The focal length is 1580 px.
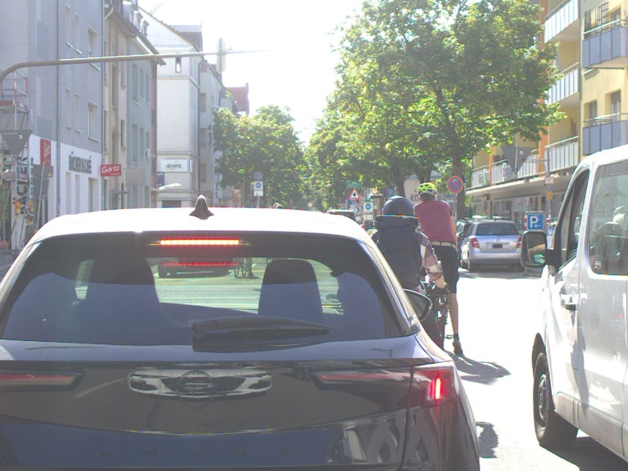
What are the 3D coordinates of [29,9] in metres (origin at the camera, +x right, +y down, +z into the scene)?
(-8.41, -6.63, 46.86)

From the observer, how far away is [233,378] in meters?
4.54

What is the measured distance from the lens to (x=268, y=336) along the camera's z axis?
15.3 ft

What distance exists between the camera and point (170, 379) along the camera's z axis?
14.9ft

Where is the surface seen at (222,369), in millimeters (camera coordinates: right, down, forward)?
(-265, 384, 4590)

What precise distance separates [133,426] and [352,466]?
0.64 metres

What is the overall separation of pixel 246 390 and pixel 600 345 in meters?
4.67

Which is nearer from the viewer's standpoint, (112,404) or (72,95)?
(112,404)

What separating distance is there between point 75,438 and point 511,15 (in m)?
49.4

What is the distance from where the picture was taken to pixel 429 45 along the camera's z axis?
54.7 m

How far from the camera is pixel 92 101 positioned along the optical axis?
57238 millimetres

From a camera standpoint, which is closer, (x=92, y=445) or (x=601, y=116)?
(x=92, y=445)

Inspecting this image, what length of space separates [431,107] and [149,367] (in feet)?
185

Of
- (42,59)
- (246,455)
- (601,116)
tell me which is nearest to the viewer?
(246,455)

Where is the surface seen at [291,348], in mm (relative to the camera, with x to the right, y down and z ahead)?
(-65, 329, 4635)

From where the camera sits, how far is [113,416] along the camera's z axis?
4.50m

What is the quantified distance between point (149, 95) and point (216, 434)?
240 feet

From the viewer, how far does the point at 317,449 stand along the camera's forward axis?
4.59 metres

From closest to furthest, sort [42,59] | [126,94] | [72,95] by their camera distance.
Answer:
1. [42,59]
2. [72,95]
3. [126,94]

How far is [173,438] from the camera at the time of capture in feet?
14.8

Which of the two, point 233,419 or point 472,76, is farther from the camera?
point 472,76

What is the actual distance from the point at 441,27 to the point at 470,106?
10.4ft

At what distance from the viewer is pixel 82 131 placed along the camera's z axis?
54.1 meters
